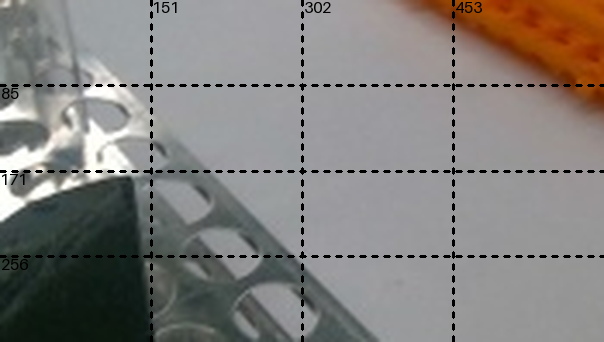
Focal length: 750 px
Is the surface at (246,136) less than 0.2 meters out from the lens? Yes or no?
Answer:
no
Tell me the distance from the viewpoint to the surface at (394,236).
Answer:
0.308 meters from the camera.
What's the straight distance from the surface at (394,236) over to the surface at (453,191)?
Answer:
I get 0.043 meters.
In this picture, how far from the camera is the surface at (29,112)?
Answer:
I'd say 0.233 meters.
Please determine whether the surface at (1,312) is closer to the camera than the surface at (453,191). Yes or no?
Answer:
yes
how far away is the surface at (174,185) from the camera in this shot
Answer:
0.212 meters, roughly.
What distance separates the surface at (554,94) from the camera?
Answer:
I'd estimate 0.405 meters.
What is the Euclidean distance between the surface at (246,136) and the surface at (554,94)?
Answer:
Best guess: 0.174 meters.
